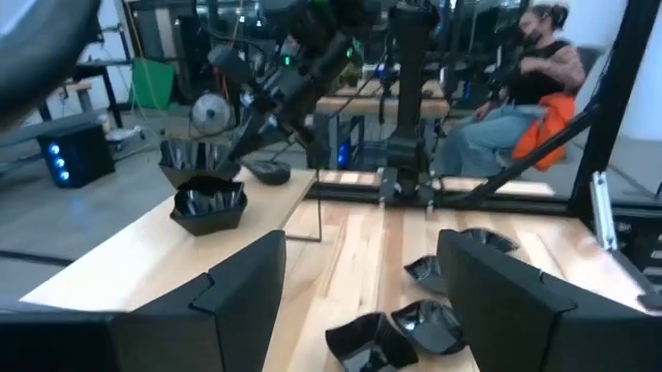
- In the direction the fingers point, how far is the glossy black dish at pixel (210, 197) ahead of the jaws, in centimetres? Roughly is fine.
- 31 centimetres
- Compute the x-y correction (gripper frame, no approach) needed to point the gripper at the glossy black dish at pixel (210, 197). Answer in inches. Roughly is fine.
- 7 inches left, then 4 inches down
